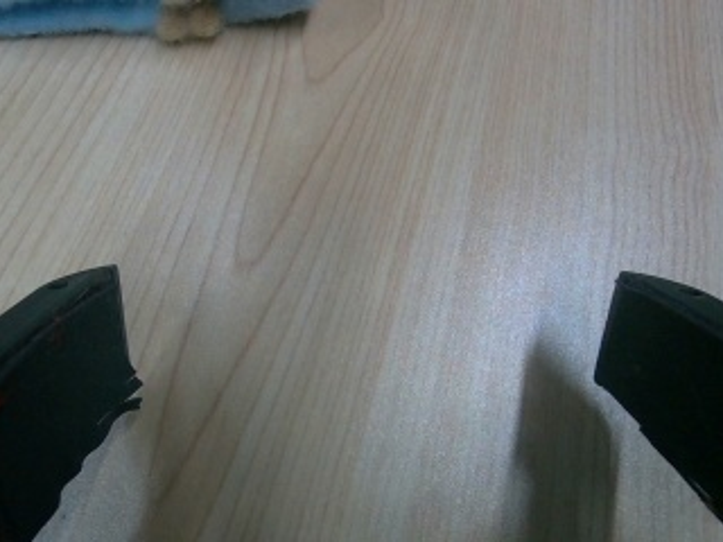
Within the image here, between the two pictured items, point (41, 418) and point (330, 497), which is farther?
point (330, 497)

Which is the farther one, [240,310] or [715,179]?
[715,179]

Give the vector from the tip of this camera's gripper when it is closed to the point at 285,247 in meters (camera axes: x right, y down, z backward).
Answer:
(-0.017, -0.013, 0.000)

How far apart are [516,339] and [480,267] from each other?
1.8 cm

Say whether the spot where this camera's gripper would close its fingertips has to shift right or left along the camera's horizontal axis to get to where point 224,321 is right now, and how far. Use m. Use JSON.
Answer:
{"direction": "left", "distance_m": 0.029}

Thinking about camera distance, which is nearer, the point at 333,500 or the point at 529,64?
the point at 333,500

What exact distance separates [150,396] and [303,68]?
97 millimetres

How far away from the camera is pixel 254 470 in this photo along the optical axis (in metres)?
0.093

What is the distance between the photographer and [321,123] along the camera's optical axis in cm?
13.0

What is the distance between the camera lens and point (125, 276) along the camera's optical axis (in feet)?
0.353

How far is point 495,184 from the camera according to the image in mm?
126

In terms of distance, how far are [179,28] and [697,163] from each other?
144mm

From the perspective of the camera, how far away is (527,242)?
0.392ft

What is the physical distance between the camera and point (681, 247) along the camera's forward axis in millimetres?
122

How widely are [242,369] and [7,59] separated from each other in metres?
0.118

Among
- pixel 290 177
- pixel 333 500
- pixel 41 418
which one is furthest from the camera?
pixel 290 177

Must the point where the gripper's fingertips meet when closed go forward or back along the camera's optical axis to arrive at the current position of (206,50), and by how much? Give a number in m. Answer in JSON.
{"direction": "forward", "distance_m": 0.025}

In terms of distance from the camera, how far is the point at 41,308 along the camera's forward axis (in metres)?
0.066

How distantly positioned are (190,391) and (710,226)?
127mm

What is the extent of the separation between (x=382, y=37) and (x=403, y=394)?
0.341ft

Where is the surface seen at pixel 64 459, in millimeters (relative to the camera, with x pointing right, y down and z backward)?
(-43, 27, -67)

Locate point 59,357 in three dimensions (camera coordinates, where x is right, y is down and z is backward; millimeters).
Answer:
(-42, 12, -65)

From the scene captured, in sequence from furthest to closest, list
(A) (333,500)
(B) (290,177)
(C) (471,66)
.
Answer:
(C) (471,66) → (B) (290,177) → (A) (333,500)

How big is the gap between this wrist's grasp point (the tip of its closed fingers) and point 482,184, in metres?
0.044

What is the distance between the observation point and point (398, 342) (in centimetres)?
10.6

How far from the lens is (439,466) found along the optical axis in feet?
0.316

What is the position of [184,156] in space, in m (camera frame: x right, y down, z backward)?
(-0.046, -0.029, -0.123)
